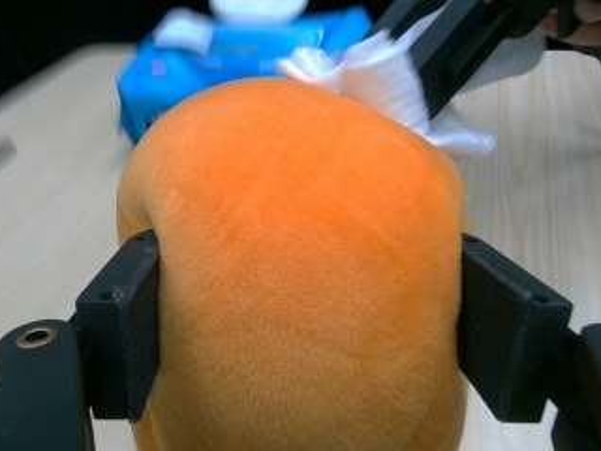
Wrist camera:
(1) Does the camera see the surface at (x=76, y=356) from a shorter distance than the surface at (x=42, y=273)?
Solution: yes
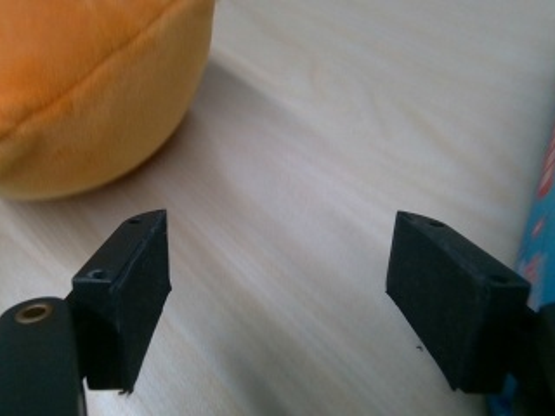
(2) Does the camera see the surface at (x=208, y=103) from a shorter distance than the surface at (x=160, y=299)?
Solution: no
